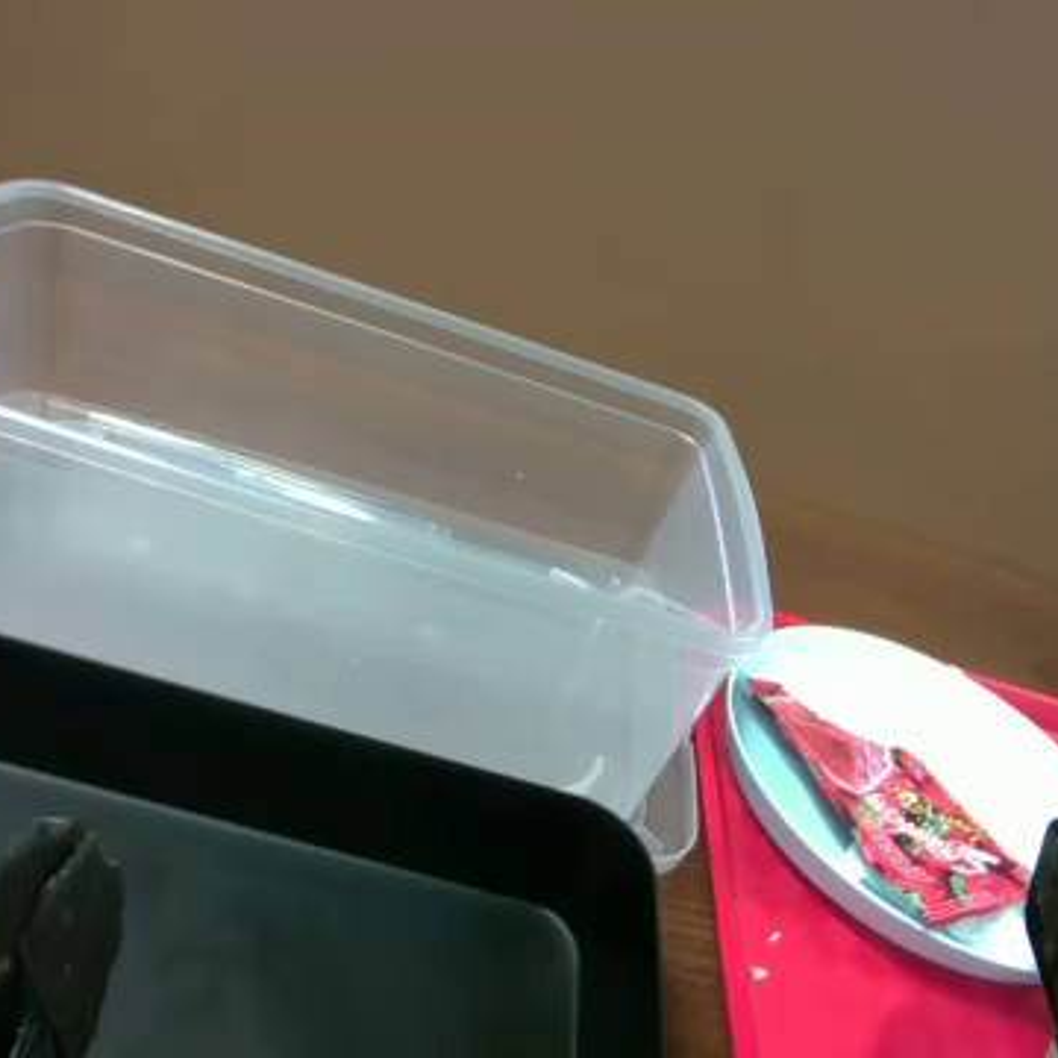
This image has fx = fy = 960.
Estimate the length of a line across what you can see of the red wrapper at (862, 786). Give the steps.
True size ≈ 12.9 cm
Edge pixels: (759, 680), (984, 912)
Size in pixels = √((984 − 759)² + (912 − 680)²) = 323 px
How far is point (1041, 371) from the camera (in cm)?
61.4
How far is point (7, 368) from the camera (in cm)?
40.4
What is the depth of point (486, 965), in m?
0.275
